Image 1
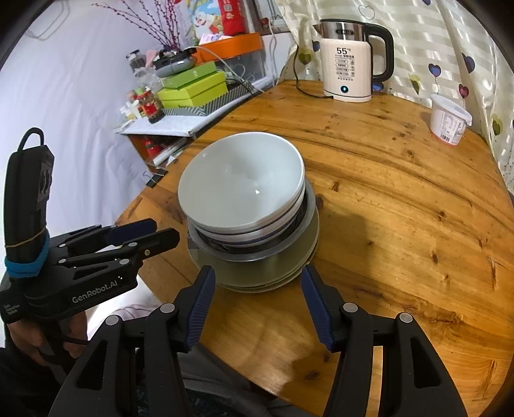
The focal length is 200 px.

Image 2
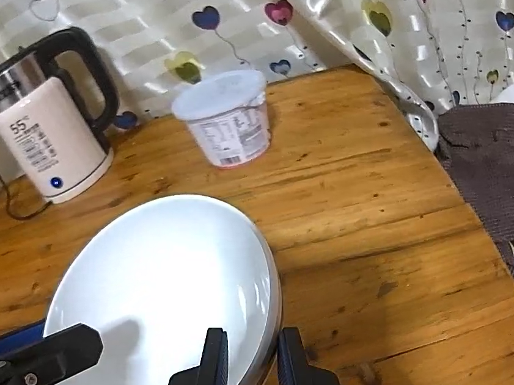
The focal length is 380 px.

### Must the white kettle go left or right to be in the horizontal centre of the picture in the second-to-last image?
Left

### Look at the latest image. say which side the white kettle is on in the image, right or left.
Left

